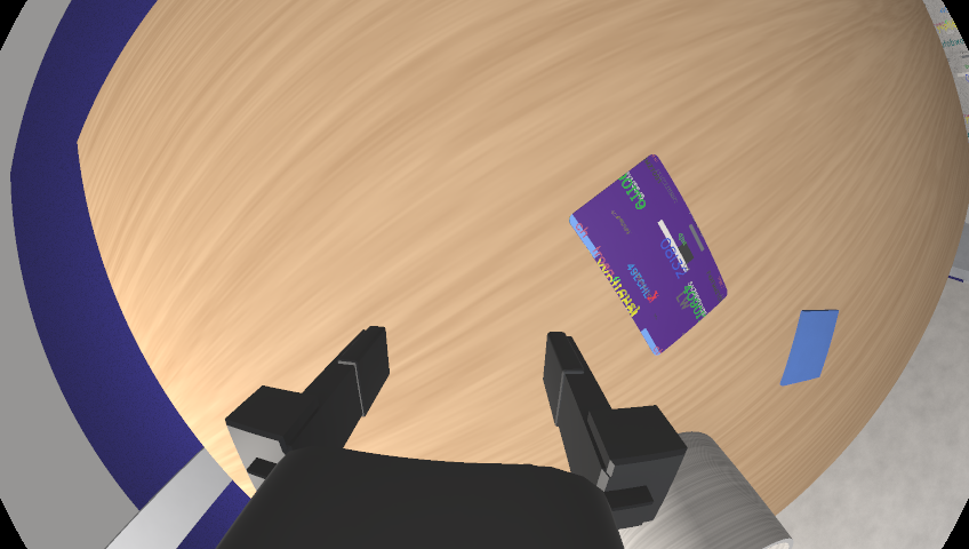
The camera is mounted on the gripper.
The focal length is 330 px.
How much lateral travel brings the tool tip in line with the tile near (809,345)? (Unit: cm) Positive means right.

+23.3

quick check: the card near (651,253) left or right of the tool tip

right

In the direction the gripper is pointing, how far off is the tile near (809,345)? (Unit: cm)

1.5

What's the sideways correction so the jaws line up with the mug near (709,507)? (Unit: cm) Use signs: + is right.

+11.6

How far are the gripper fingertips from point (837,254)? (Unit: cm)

25.9

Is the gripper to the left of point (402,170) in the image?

no

